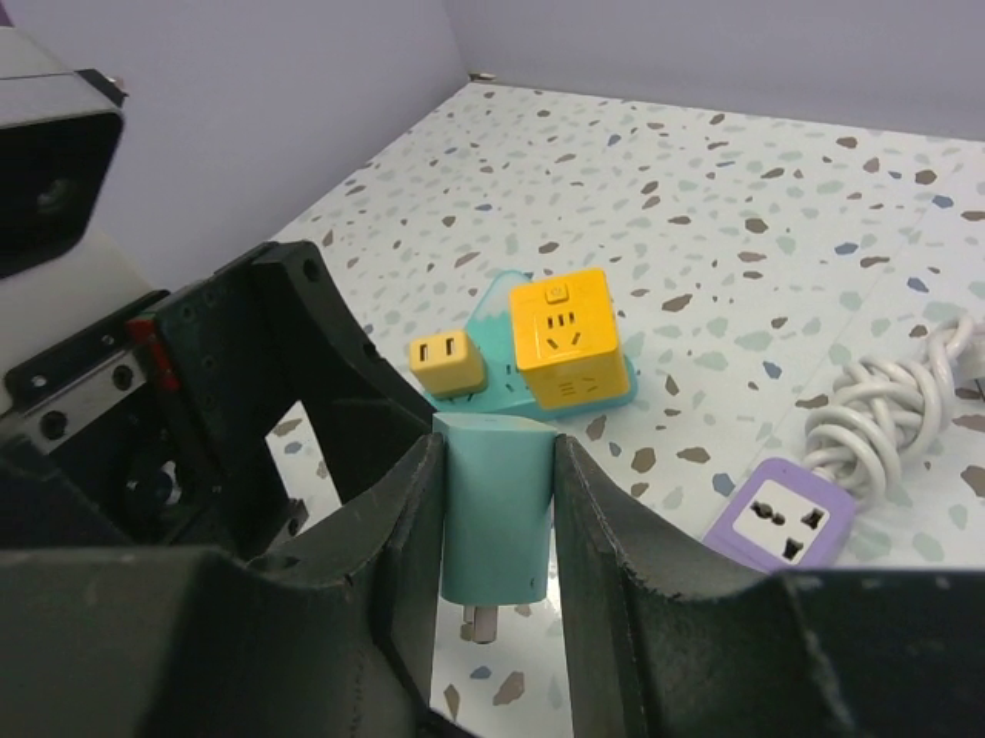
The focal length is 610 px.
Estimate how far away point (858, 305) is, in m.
0.406
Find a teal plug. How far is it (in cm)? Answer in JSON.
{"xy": [493, 515], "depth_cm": 12.8}
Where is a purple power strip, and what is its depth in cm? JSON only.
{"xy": [777, 523], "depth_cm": 29.6}
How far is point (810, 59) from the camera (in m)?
0.548
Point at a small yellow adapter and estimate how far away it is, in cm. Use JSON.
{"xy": [444, 363], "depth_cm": 37.7}
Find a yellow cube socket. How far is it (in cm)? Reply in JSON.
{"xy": [567, 339], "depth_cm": 34.1}
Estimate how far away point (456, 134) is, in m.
0.740
